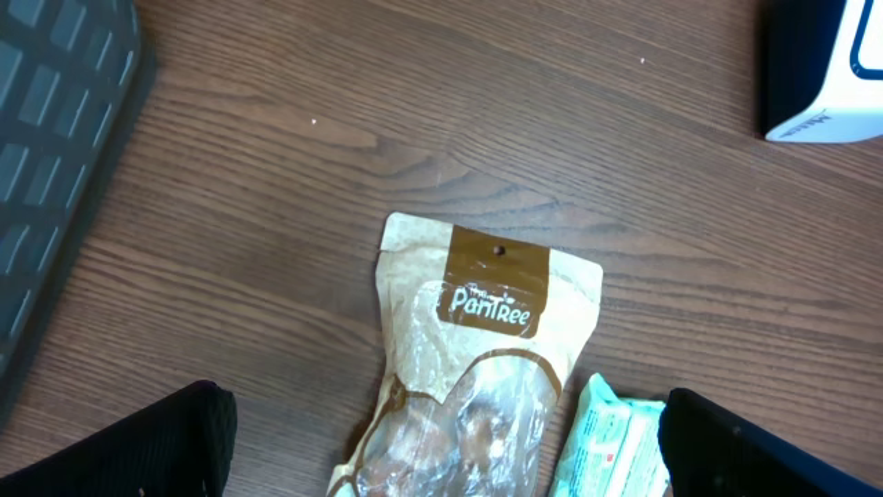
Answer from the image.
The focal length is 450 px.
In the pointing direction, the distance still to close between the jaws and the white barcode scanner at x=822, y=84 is 22.3cm.
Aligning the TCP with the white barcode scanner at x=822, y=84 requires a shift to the right.
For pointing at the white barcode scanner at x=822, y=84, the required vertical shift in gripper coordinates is up.
